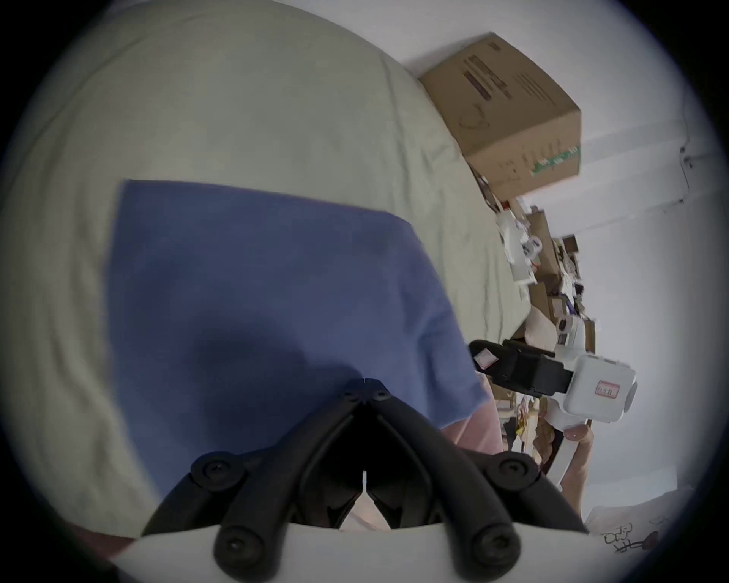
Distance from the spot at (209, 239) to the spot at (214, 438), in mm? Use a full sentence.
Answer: As the crow flies, the spot at (214, 438) to the spot at (209, 239) is 112 millimeters.
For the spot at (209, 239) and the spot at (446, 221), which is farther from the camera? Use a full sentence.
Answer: Out of the spot at (209, 239) and the spot at (446, 221), the one further from the camera is the spot at (446, 221).
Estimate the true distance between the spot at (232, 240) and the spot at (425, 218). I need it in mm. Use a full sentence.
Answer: Taking depth into account, the spot at (232, 240) and the spot at (425, 218) are 236 millimeters apart.
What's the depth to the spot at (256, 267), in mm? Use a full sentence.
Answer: The camera is separated from the spot at (256, 267) by 116 millimeters.
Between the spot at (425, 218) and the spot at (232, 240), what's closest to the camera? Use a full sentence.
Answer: Of the spot at (425, 218) and the spot at (232, 240), the one in front from the camera's view is the spot at (232, 240).
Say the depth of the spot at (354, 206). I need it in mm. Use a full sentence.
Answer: The photo places the spot at (354, 206) at a depth of 184 millimeters.
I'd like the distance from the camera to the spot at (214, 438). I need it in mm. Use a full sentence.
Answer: The estimated depth of the spot at (214, 438) from the camera is 80 millimeters.
